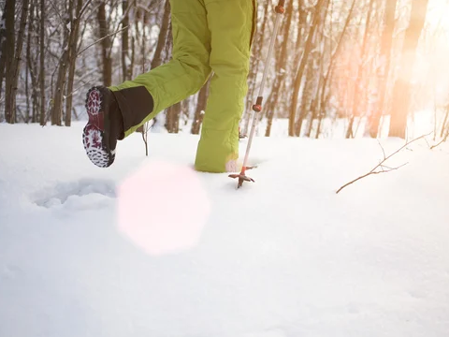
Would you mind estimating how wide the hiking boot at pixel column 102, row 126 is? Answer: Something like 12 cm.
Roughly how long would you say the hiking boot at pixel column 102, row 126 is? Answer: It's about 26 cm long.
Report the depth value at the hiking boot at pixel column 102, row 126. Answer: Somewhere near 125 cm.
